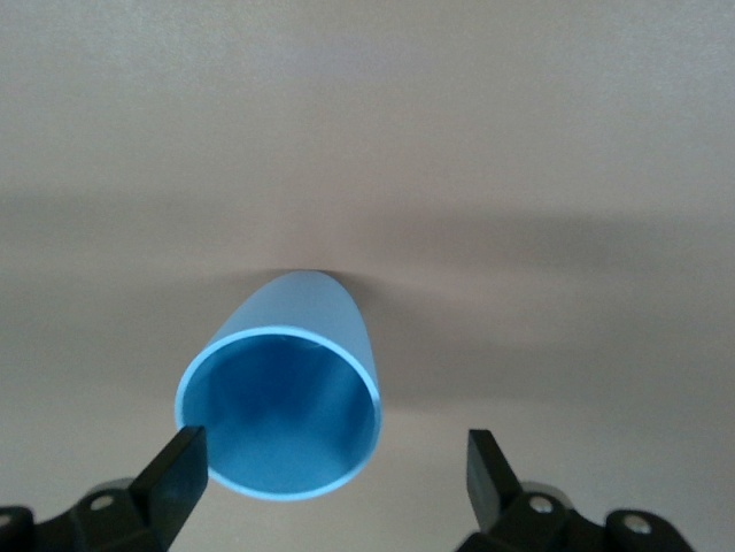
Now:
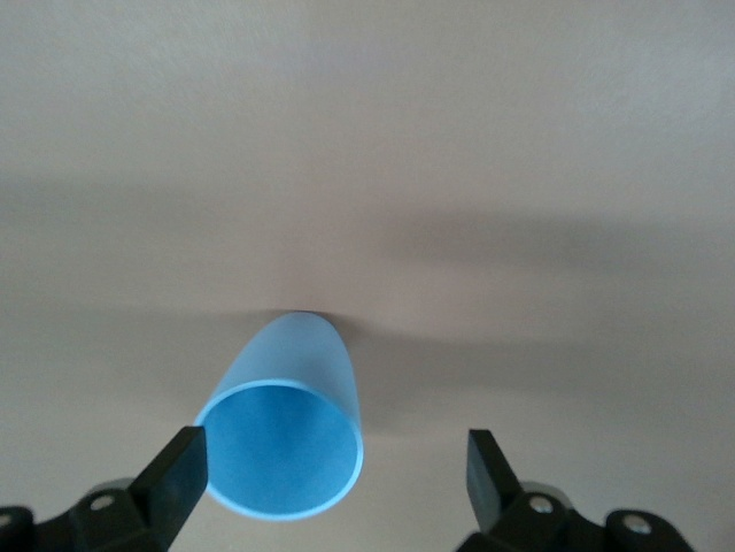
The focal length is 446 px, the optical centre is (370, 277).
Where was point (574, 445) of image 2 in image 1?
[615, 417]
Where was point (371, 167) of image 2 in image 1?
[383, 98]
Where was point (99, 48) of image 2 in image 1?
out of view
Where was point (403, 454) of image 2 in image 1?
[424, 431]
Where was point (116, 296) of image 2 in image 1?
[101, 258]
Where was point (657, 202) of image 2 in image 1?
[714, 132]
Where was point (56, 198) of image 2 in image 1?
[29, 146]
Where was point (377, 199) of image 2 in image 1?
[390, 137]
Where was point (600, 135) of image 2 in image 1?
[647, 51]
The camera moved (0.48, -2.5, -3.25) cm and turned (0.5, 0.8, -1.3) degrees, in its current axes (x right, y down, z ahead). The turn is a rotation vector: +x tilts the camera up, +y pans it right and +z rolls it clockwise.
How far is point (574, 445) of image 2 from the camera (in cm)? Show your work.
Same point in image 1: (615, 417)
Lens distortion: small
Corrected for the turn = (615, 417) rotated by (-0.5, -0.8, 1.3) degrees = (604, 426)
Disparity in x = 604 - 574 = 30 px
Pixels from centre = 604 - 370 = 234 px
Depth = (focal length * move right - pixels from centre * move ahead) / disparity = (446 * 0.48 - 234 * (-3.25)) / 30 = (214.08 - (-760.5)) / 30 = 974.58 / 30 = 32.5 cm
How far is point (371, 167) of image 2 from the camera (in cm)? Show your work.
Same point in image 1: (383, 98)
Lens distortion: small
Corrected for the turn = (383, 98) rotated by (-0.5, -0.8, 1.3) degrees = (381, 103)
Disparity in y = 103 - 167 = -64 px
Pixels from centre = 103 - 277 = -174 px
Depth = (focal length * move down - pixels from centre * move ahead) / disparity = (446 * (-2.5) - (-174) * (-3.25)) / (-64) = (-1115 - 565.5) / (-64) = -1680.5 / (-64) = 26.3 cm
